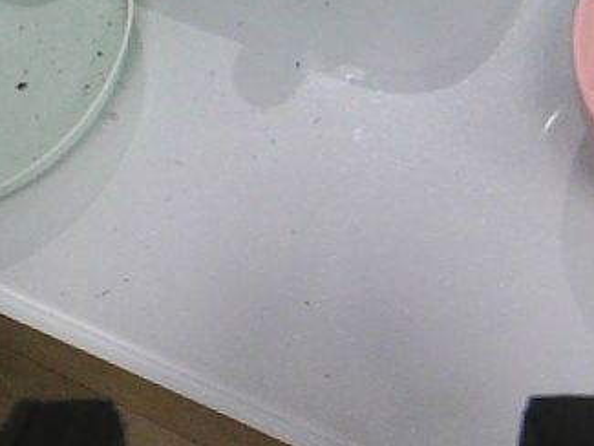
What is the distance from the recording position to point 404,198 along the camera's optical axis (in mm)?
358

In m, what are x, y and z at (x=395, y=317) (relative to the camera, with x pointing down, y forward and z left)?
(0.036, 0.340, -0.037)

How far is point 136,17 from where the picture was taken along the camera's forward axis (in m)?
0.402

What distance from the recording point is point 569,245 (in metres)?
0.343

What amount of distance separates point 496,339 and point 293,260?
0.083 metres

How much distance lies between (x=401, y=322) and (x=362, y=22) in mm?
135

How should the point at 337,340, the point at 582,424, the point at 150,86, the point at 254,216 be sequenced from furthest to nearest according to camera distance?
the point at 150,86 → the point at 254,216 → the point at 337,340 → the point at 582,424

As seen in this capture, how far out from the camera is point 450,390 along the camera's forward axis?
328 mm

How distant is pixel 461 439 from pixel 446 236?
77mm

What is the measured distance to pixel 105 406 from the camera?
0.107 metres

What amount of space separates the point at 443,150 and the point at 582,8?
8.1cm

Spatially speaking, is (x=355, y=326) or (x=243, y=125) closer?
(x=355, y=326)

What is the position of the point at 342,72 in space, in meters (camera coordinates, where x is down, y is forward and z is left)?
(-0.064, 0.382, -0.019)

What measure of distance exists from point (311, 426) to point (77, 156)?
0.493ft

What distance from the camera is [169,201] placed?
0.367 meters

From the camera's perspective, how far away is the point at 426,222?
0.353 meters

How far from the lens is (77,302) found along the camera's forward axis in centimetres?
35.6

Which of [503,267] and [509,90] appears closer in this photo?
[503,267]

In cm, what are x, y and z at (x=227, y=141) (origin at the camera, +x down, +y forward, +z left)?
(-3.4, 37.5, 2.9)

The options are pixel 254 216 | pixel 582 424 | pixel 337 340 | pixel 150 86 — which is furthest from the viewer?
pixel 150 86

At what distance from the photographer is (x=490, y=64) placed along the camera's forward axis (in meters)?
0.376

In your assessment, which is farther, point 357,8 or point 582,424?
point 357,8

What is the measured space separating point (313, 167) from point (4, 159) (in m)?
0.129
